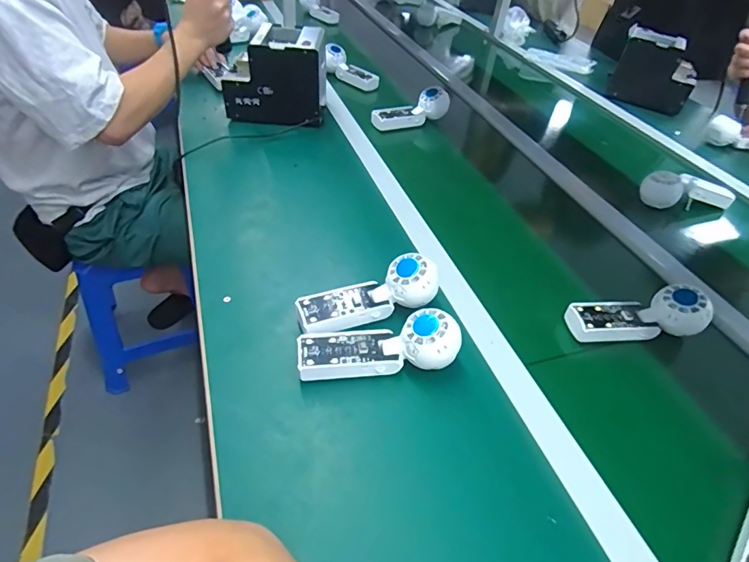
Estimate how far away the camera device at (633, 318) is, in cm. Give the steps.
Opposite edges: (565, 322), (712, 306)
Actual span ≈ 18.3 cm
Apparent span = √((712 - 565)² + (322 - 306)²) = 148 px
Focal length ≈ 460 px
Distance = focal length · actual span / apparent span = 460 · 18.3 / 148 = 56.9 cm
